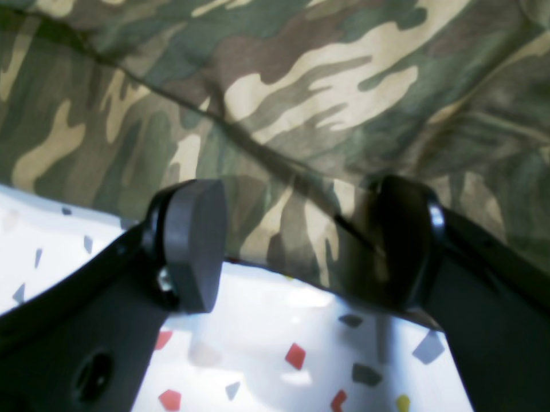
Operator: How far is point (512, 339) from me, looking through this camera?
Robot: 5.7 cm
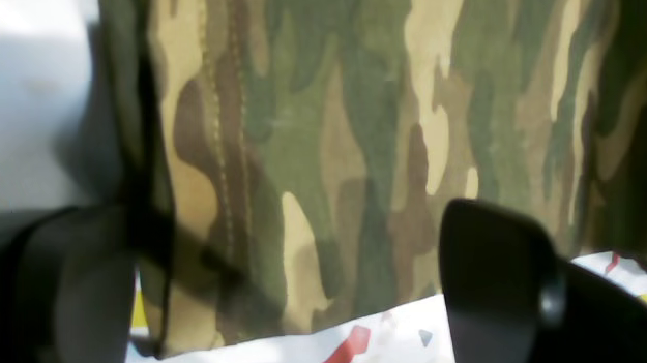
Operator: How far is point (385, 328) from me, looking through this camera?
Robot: 16.2 cm
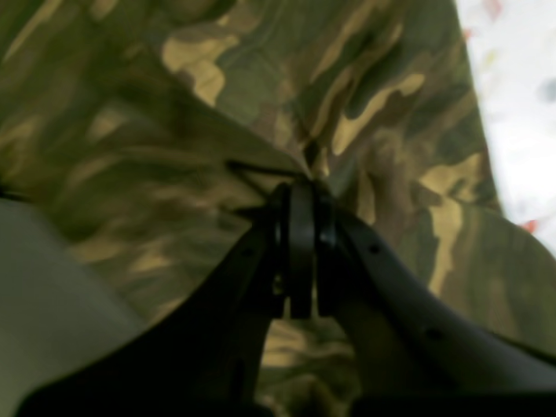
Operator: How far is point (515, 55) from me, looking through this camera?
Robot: 16.5 cm
